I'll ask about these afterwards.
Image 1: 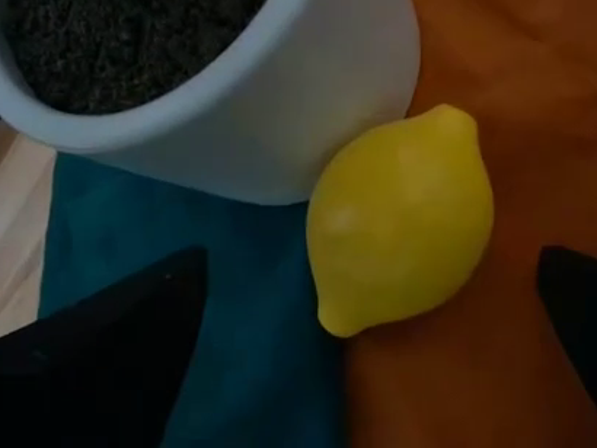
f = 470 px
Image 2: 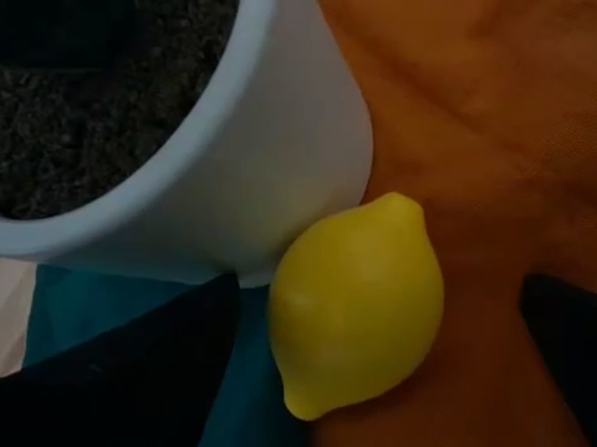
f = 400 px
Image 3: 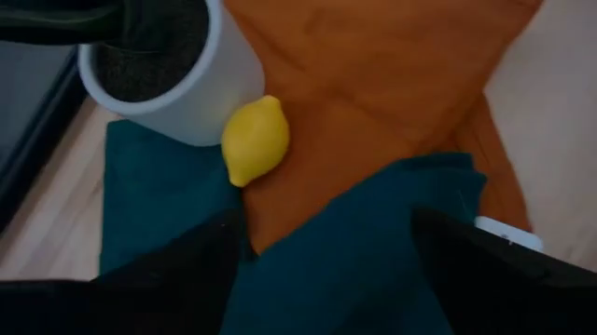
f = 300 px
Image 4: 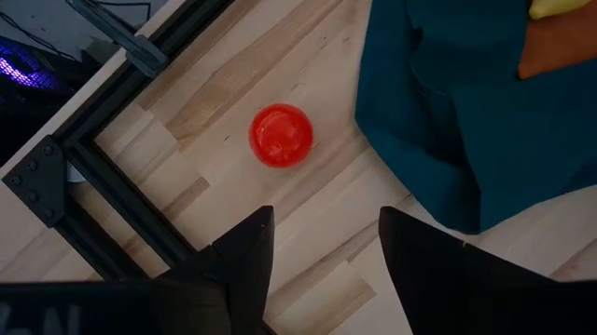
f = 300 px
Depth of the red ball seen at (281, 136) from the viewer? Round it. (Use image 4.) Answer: Roughly 24 centimetres from the viewpoint.
